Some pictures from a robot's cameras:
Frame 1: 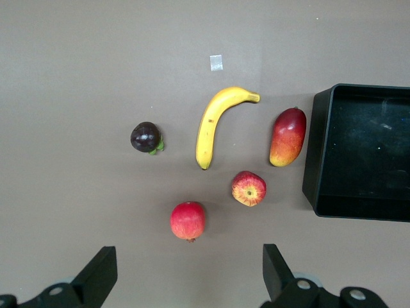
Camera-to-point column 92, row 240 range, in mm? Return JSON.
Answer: {"value_mm": 599}
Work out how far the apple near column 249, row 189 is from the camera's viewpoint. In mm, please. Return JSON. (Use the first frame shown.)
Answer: {"value_mm": 491}
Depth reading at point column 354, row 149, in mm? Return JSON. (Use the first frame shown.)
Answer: {"value_mm": 532}
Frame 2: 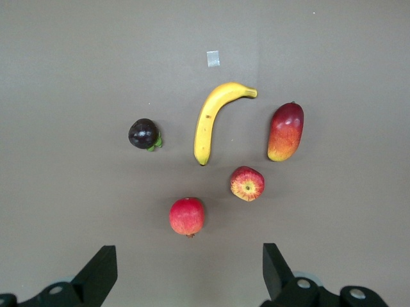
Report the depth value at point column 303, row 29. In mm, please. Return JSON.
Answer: {"value_mm": 490}
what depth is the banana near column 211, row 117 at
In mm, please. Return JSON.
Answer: {"value_mm": 498}
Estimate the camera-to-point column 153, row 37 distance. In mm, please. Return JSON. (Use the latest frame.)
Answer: {"value_mm": 503}
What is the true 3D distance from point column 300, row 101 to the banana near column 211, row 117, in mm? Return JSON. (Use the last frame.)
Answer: {"value_mm": 192}
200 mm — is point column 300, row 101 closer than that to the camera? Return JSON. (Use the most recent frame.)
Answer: {"value": false}
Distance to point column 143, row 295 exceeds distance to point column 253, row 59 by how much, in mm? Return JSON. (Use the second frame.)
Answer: {"value_mm": 128}
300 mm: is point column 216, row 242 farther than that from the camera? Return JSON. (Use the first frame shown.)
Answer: {"value": true}
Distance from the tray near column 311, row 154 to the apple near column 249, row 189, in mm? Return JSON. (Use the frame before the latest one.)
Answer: {"value_mm": 146}
